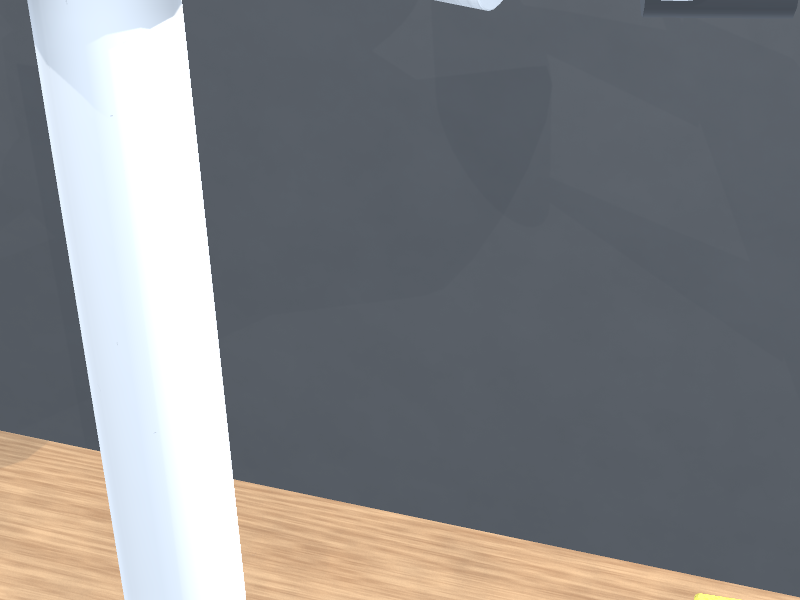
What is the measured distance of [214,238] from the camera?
1.439 meters

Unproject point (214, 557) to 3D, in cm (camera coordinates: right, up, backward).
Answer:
(-7.8, -10.8, -79.3)

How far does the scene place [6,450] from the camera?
1.192m

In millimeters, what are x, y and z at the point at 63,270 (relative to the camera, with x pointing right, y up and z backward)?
(-269, 24, -1511)

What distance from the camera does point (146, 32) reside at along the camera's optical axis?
64.2 cm

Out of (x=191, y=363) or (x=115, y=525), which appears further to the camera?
(x=115, y=525)

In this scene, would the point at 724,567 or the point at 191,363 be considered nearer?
the point at 191,363

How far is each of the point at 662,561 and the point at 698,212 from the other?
34.2 centimetres

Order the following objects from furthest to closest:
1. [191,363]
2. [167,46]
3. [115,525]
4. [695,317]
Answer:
[695,317] > [115,525] > [191,363] > [167,46]

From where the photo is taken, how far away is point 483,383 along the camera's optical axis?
144.4cm

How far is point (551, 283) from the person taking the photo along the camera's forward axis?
4.474ft

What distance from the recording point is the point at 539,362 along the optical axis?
1413mm

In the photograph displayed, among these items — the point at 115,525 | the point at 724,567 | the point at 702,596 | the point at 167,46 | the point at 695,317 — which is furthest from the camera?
the point at 724,567

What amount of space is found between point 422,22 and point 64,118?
2.054 ft

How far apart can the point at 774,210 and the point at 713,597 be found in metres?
0.323

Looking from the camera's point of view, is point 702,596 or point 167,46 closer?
point 167,46

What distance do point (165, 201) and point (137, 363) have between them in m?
0.073

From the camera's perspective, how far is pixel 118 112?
654mm

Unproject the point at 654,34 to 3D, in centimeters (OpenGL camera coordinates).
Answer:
(16.3, 17.0, -121.3)

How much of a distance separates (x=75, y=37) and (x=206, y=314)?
0.135 metres

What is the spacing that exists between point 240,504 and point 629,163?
35.7 centimetres

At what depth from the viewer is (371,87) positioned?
1.307 metres

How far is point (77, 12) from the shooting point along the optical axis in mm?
632
